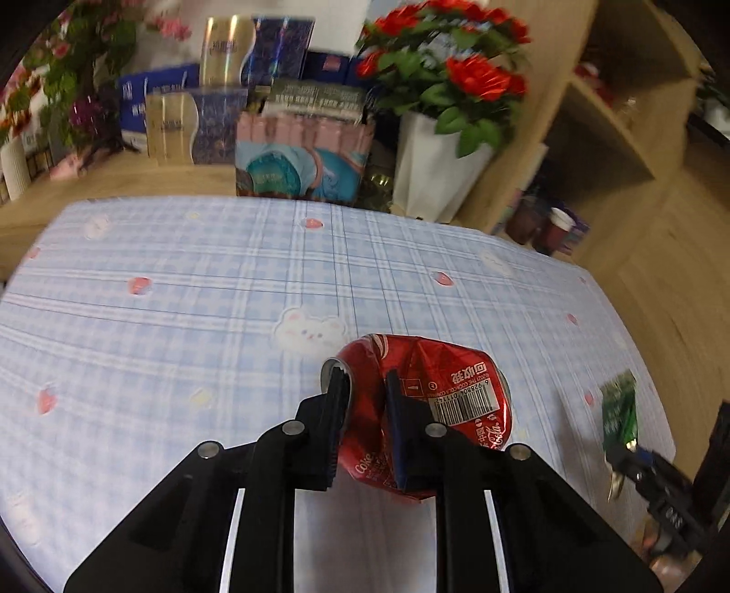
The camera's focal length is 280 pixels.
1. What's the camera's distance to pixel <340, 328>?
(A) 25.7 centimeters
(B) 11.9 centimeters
(A)
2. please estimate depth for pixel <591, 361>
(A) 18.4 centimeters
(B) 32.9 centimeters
(B)
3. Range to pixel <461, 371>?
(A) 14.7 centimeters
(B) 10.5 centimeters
(A)
